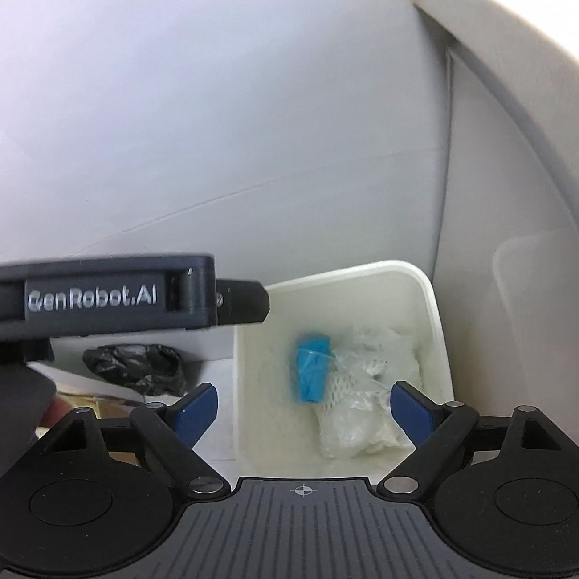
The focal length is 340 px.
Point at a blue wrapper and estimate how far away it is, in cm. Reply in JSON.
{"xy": [313, 364], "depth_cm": 49.7}
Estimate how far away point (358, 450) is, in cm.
48.6
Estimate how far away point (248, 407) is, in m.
0.364
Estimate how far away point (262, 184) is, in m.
0.301
